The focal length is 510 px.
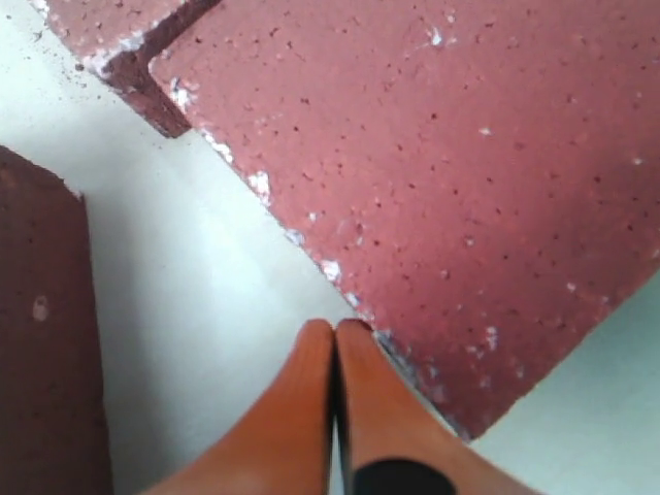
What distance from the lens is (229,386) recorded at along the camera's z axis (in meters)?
0.156

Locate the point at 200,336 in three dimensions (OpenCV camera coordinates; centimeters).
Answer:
(-4.0, 3.5, 16.1)

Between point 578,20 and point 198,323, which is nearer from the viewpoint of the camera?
point 578,20

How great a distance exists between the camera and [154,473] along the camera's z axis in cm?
15.2

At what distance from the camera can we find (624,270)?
105 millimetres

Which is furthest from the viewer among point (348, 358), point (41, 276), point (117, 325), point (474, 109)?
point (117, 325)

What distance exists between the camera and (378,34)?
12.3cm

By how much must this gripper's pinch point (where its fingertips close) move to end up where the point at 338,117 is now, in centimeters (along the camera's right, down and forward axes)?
(0.1, -5.7, 0.1)

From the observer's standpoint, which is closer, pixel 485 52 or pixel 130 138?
pixel 485 52

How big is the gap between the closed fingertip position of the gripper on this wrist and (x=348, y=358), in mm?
26

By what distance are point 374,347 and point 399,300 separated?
0.014m

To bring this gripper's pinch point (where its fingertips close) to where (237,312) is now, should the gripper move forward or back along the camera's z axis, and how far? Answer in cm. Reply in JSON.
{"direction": "forward", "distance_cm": 4.2}

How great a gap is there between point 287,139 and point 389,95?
0.086 feet

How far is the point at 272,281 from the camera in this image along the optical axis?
0.535ft

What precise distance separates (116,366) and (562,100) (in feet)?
0.482

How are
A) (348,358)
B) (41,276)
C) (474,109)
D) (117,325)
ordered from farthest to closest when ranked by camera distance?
(117,325), (41,276), (474,109), (348,358)

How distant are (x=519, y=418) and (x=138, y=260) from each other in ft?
0.418

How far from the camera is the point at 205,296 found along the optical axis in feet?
0.538

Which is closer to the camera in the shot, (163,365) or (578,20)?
(578,20)

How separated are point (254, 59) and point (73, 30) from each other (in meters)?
0.053

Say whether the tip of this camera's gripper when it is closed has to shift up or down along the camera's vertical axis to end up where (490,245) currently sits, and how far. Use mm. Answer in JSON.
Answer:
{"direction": "up", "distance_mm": 27}

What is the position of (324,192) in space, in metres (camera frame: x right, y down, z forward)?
(-0.001, -0.008, 0.117)

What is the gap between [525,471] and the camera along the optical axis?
0.143 m

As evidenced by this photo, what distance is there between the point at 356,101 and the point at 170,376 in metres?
0.102

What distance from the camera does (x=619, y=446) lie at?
142 mm

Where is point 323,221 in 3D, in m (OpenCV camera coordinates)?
(-0.001, -0.001, 0.116)

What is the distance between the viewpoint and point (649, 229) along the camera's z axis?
10.6 centimetres
